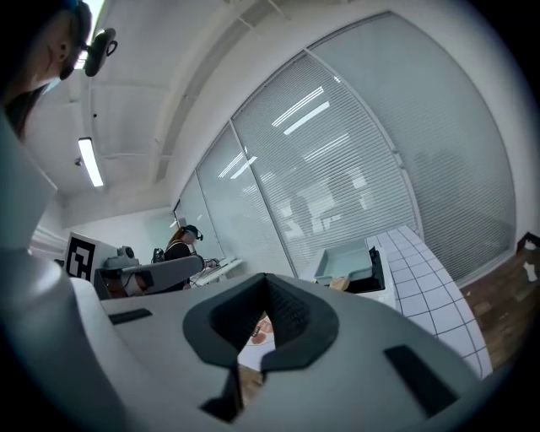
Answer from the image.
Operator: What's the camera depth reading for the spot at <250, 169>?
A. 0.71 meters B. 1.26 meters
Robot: B.
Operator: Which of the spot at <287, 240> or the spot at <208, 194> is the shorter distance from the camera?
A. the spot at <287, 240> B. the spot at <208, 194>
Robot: A.
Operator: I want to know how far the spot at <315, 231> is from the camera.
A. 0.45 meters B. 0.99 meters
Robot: B.
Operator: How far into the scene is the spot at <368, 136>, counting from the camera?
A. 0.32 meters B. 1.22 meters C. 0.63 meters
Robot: C.
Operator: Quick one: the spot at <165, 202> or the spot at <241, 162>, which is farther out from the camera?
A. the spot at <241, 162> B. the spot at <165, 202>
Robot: B.
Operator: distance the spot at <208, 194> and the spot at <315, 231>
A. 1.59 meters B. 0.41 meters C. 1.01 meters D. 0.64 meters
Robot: A.
